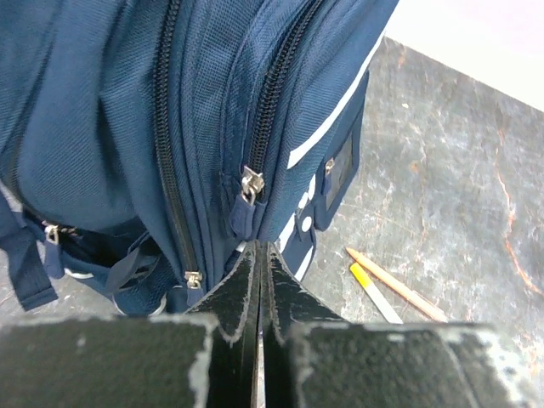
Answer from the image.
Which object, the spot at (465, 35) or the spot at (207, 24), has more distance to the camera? the spot at (465, 35)
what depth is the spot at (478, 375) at 3.2 cm
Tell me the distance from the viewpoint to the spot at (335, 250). 46.3 cm
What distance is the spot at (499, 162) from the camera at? 56.5 cm
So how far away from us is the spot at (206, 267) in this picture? 20.7 cm
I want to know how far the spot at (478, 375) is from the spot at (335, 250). 43.8 cm
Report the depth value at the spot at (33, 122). 13.2 cm
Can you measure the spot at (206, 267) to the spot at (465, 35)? 67.0 cm
